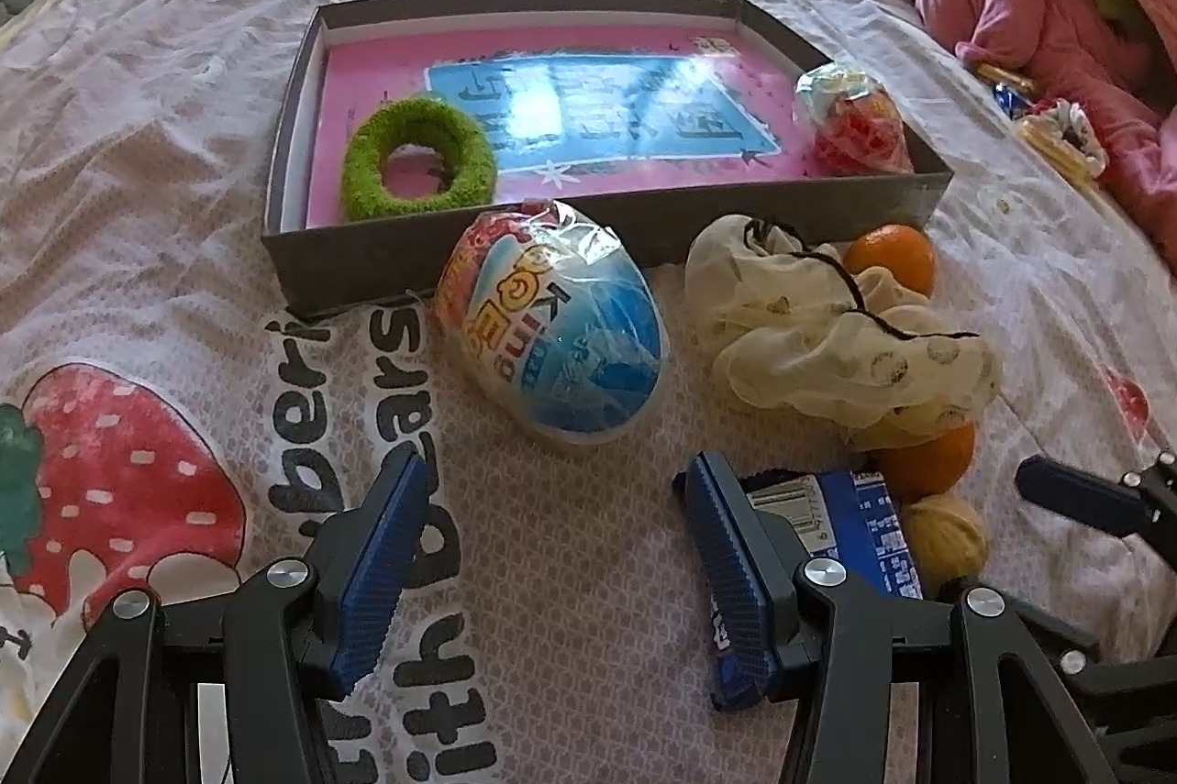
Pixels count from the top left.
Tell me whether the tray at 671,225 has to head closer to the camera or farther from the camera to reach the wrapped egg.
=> closer
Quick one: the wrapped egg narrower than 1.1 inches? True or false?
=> false
